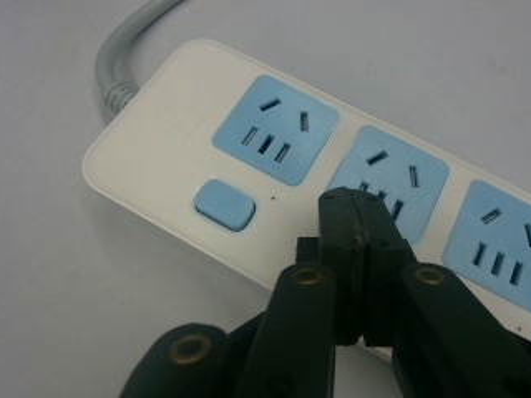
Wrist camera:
For the blank blue switch, the width is 1.2 centimeters.
In real life, the blank blue switch is about 1.8 centimeters long.
Taking depth into account, the power strip near x=219, y=155 and the blank blue switch near x=224, y=204 are 1.8 centimeters apart.
In camera coordinates, the power strip has a depth of 11.9 centimeters.
Judging by eye, the blank blue switch is 11.2 centimeters from the camera.
